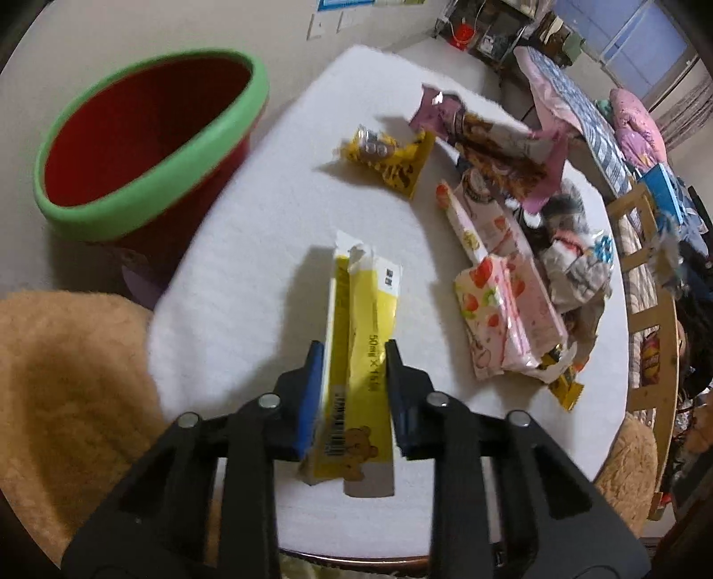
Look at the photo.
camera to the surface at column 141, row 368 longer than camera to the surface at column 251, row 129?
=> nope
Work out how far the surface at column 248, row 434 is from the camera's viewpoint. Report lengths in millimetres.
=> Looks like 61 mm.
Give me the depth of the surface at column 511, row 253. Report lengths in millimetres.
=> Close to 168 mm.
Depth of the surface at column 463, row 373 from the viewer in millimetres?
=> Somewhere near 167 mm.
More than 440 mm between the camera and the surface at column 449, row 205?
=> nope
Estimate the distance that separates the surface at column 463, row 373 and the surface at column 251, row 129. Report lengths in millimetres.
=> Just about 231 mm.
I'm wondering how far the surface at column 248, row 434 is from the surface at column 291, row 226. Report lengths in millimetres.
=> About 133 mm, straight-line.
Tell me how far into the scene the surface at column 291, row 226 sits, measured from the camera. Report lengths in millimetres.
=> I'd say 170 mm.
